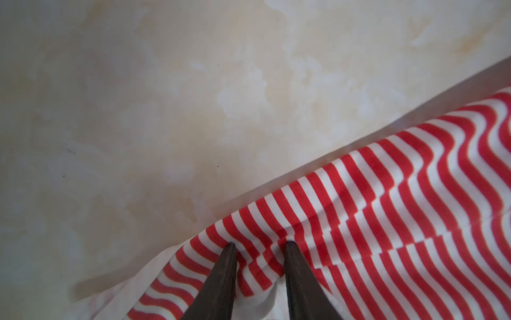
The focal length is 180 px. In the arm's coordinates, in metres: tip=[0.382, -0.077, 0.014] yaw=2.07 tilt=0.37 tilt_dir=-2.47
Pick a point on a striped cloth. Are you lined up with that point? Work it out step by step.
Striped cloth: pixel (396, 221)
Going straight down, the gripper lands at: (256, 257)
Gap right in the image ≈ 0.069 m
Gap up in the image ≈ 0.019 m
Image right, in the arm's axes = (cos(yaw), sin(yaw)) = (cos(2.07), sin(2.07)) = (-0.479, 0.878)
Image up, in the arm's axes = (-sin(yaw), cos(yaw)) = (-0.878, -0.479)
Move = gap right × image right + gap up × image up = 0.069 × (-0.479, 0.878) + 0.019 × (-0.878, -0.479) = (-0.050, 0.051) m
Target = tip + move = (0.382, -0.077) + (-0.050, 0.051) = (0.332, -0.026) m
Length of the move = √((-0.050)² + 0.051²) = 0.071 m
Lined up (within 0.02 m)? 0.071 ≥ 0.02, so no
